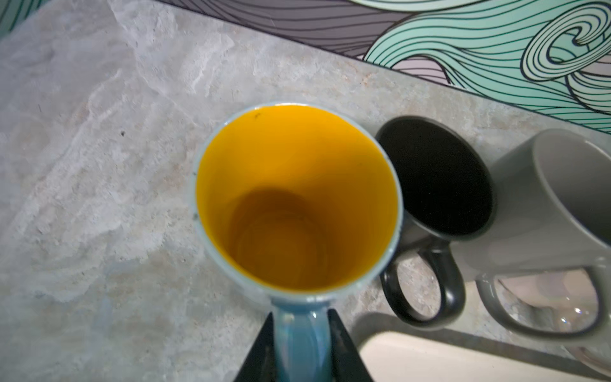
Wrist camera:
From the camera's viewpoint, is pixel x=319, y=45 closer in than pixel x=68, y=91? Nope
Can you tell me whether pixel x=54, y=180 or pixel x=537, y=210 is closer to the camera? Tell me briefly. Out of pixel x=54, y=180 and pixel x=537, y=210, closest to the camera is pixel x=537, y=210.
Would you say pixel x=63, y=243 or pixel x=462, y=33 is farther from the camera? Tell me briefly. Ranking pixel x=63, y=243 and pixel x=462, y=33 by depth, the farther comes out as pixel x=462, y=33.
